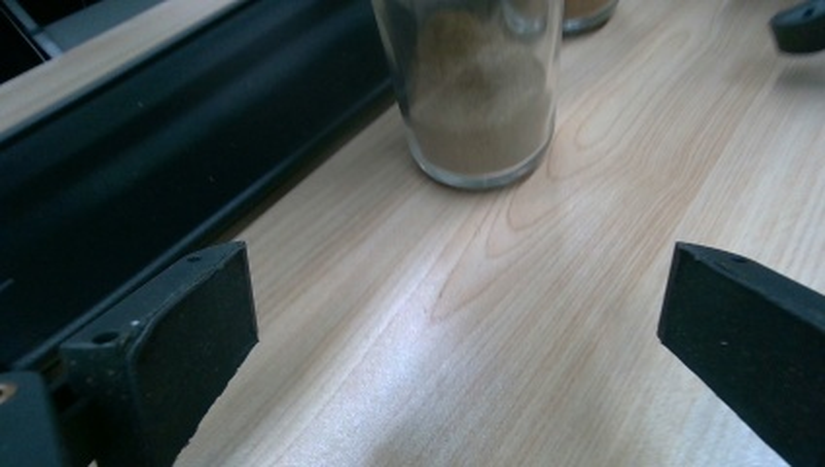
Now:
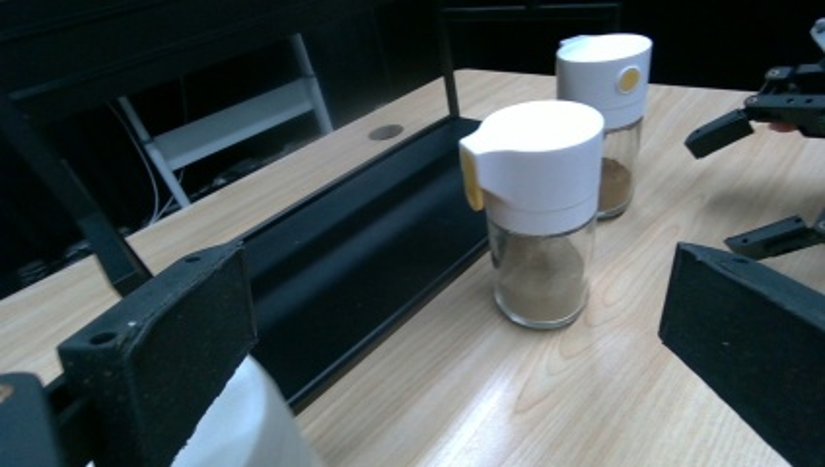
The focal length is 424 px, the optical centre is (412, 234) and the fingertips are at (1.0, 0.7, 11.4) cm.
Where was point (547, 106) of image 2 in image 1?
out of view
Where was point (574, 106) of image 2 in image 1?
out of view
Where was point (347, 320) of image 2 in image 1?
[189, 201]
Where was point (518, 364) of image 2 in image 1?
[442, 245]
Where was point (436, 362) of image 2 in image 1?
[319, 252]
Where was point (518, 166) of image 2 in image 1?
out of view
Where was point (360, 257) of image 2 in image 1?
[225, 115]
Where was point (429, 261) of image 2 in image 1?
[319, 110]
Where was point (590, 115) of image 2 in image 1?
out of view
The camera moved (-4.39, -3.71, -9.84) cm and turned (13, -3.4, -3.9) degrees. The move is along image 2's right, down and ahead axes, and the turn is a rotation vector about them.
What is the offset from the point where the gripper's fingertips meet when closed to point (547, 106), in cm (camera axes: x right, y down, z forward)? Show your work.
In image 1: out of view, so can't triangulate
Depth by eye ≈ 22.1 cm
Right of the camera = (x - centre x) * depth / focal length = (547 - 412) * 22.1 / 424 = 7.0 cm
Down from the camera = (y - centre y) * depth / focal length = (106 - 234) * 22.1 / 424 = -6.7 cm
Offset = (right, down, depth) - fingertips = (7.0, -6.7, 22.1) - (1.0, 0.7, 11.4) = (6.0, -7.4, 10.7) cm
Is that point where the fingertips would close? no
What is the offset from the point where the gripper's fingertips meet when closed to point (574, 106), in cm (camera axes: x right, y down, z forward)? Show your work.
In image 1: out of view, so can't triangulate
Depth by eye ≈ 21.6 cm
Right of the camera = (x - centre x) * depth / focal length = (574 - 412) * 21.6 / 424 = 8.3 cm
Down from the camera = (y - centre y) * depth / focal length = (106 - 234) * 21.6 / 424 = -6.5 cm
Offset = (right, down, depth) - fingertips = (8.3, -6.5, 21.6) - (1.0, 0.7, 11.4) = (7.3, -7.2, 10.2) cm
Is that point where the fingertips would close? no
